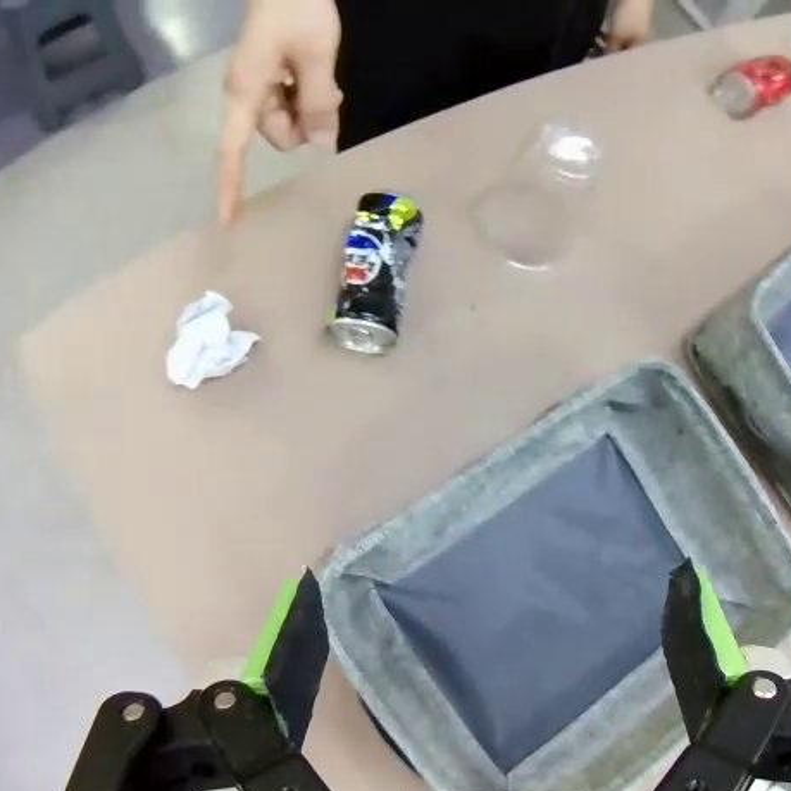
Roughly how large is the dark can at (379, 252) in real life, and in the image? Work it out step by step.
Real size ~ 11.5 cm
Edge pixels: (358, 350), (393, 194)
Size in pixels = sqrt((393 - 358)**2 + (350 - 194)**2) = 160 px
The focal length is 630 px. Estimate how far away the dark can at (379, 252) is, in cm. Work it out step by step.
Distance = focal length * real size / size in pixels = 630 * 11.5 / 160 = 45.3 cm
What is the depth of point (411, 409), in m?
0.443
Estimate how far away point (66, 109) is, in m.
1.348
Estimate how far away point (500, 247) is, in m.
0.487
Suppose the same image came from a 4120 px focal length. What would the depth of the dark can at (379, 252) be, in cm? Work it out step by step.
Distance = focal length * real size / size in pixels = 4120 * 11.5 / 160 = 296.1 cm
